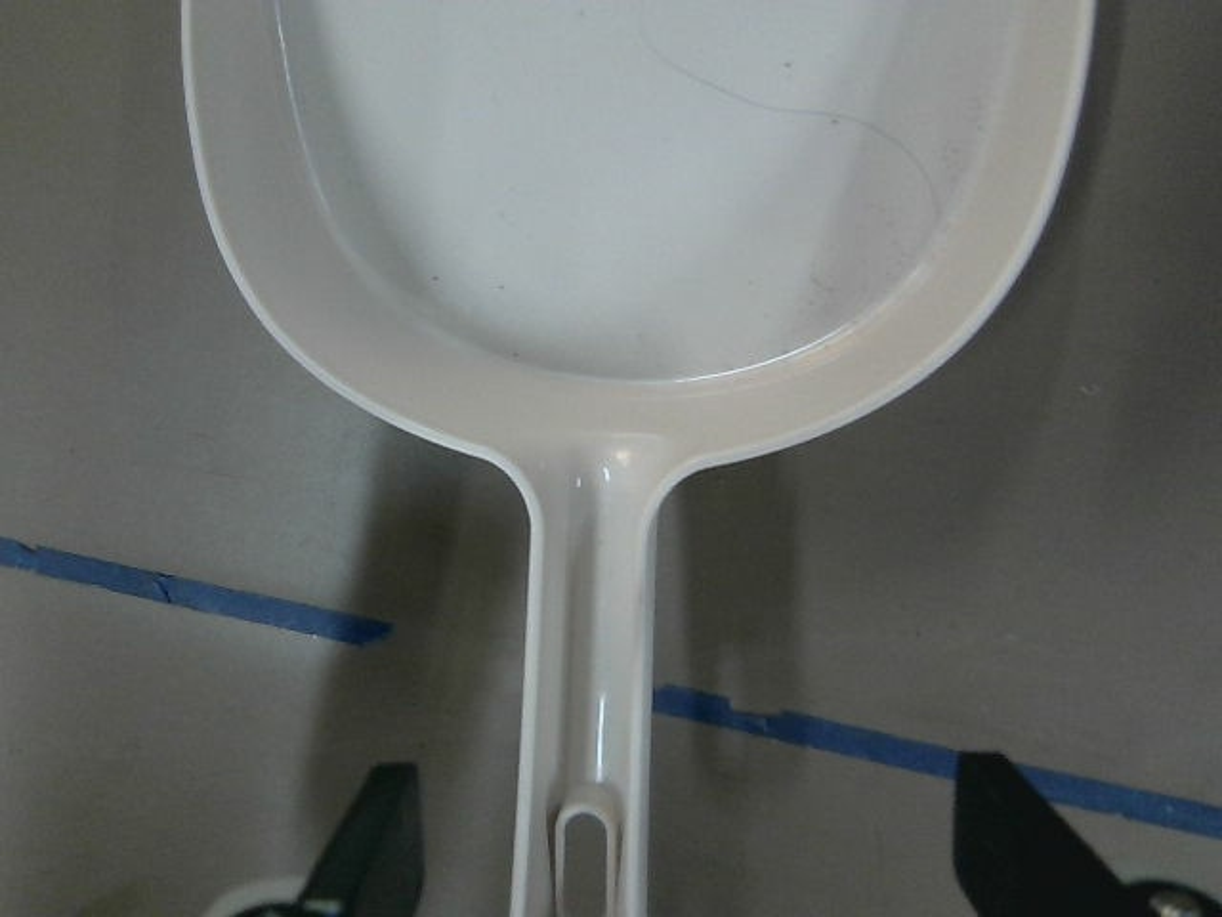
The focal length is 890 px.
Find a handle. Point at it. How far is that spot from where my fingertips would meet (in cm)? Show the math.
Where the fingertips would meet: at (680, 778), depth ≈ 16.0 cm
Handle: at (592, 497), depth ≈ 21.6 cm
Forward = object depth − fingertip depth = 21.6 − 16.0 = 5.6 cm
Right of the fingertips ≈ -1.7 cm
Down from the fingertips ≈ -4.8 cm
Total distance = √(forward² + right² + down²) = √(5.6² + (-1.7)² + (-4.8)²) = 7.6 cm
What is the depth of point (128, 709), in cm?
30.9
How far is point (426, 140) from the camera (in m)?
0.263
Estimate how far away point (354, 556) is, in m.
0.288
